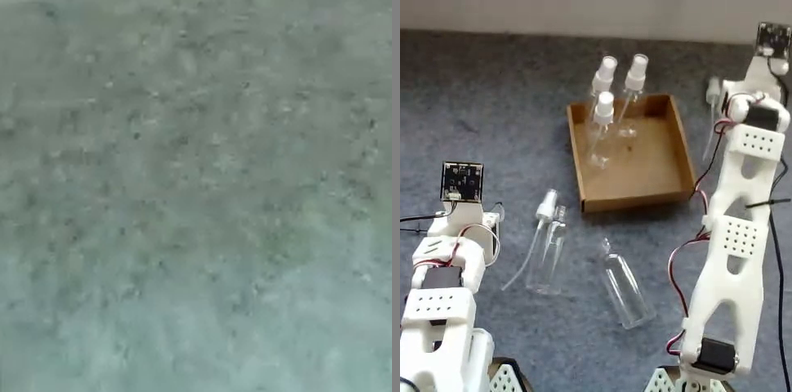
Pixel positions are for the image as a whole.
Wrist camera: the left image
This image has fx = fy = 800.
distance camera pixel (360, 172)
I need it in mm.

237 mm

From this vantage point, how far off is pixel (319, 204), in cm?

22.9 cm

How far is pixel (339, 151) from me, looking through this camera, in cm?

23.9 cm

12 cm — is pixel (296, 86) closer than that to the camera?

No

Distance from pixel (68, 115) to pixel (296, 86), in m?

0.068 m

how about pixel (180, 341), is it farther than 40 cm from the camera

No

